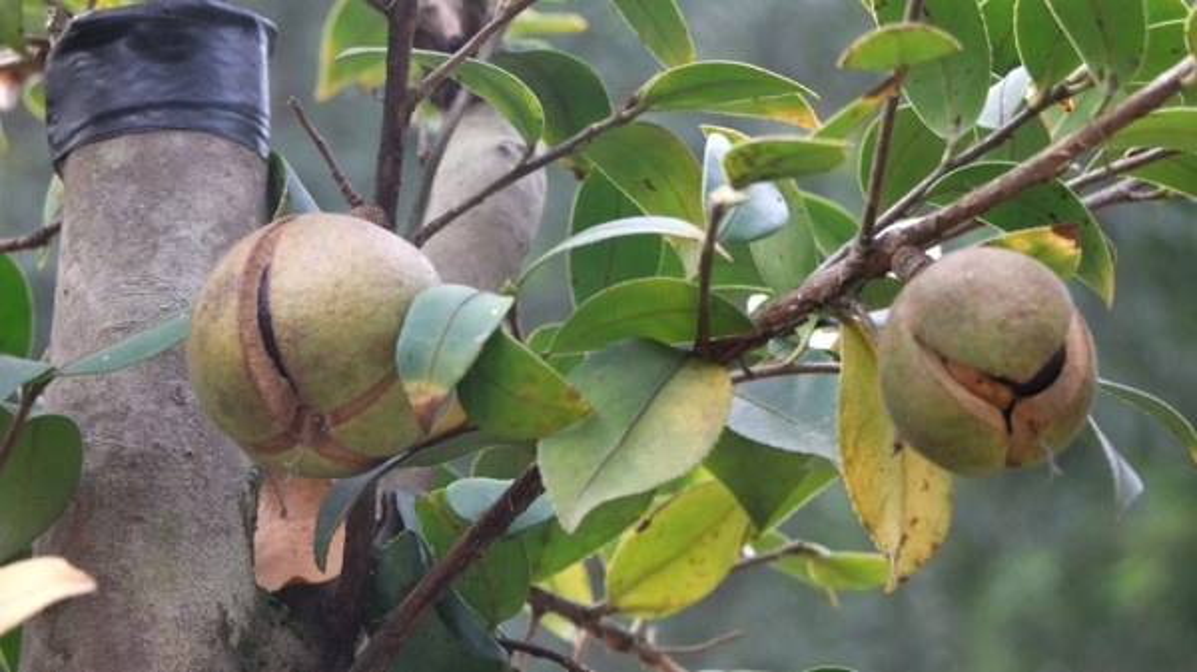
The estimated distance from the thin twig located at 525,172 to the leaf with brown spot located at 886,469 is 139 millimetres.
The estimated depth of the branch located at 946,216 from the camera is 476 millimetres.
The camera is separated from the thin twig located at 525,172 by 592 millimetres.
The distance from the camera to the leaf with brown spot located at 886,469 comes out to 515 millimetres.
The range from the camera to the green camellia fruit located at 308,343 is 475 millimetres.
Looking at the point at 517,228 and the point at 896,246, the camera sits closer to the point at 896,246.
